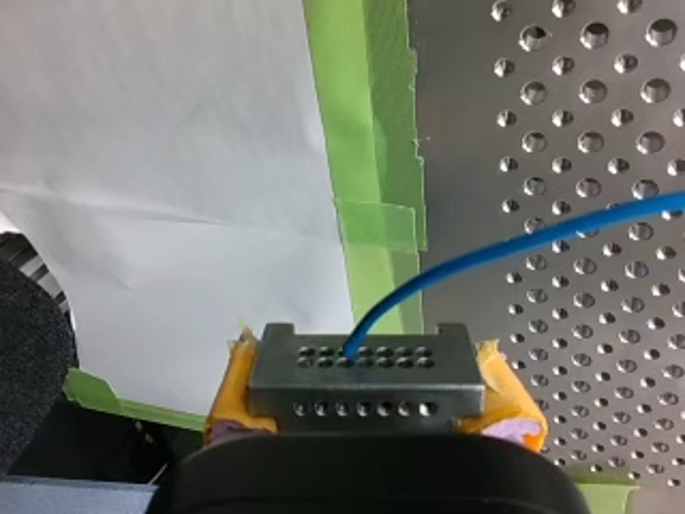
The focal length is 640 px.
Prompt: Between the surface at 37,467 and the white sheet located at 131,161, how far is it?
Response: 62.8 centimetres

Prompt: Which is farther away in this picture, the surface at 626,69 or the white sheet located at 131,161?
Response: the white sheet located at 131,161

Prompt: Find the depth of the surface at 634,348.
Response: 29.7 centimetres

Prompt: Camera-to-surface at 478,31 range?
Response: 22.9 centimetres

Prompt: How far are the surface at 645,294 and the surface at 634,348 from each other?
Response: 3.4 centimetres

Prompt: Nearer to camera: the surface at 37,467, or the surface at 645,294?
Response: the surface at 645,294

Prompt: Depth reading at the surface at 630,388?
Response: 31.6 centimetres

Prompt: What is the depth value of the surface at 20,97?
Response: 36.3 centimetres

